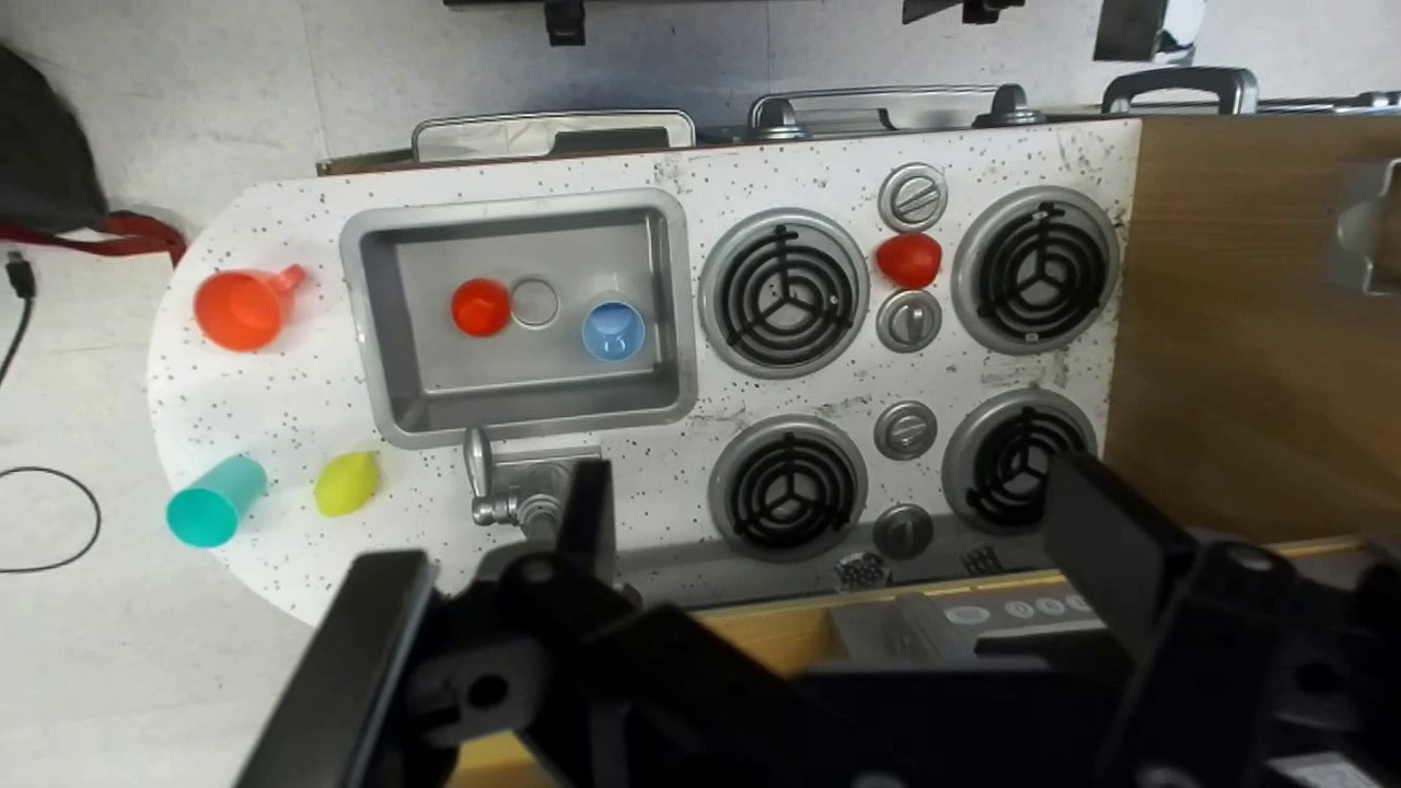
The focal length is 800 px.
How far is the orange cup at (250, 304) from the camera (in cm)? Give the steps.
Actual size: about 5.4 cm
Endpoints: (247, 270), (254, 349)
Size in the image = sqrt((254 - 247)^2 + (349 - 270)^2) = 79 px
Distance = focal length * actual size / size in the image = 800 * 5.4 / 79 = 54.7 cm
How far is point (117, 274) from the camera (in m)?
1.08
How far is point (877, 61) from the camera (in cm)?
109.5
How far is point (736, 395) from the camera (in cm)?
62.4
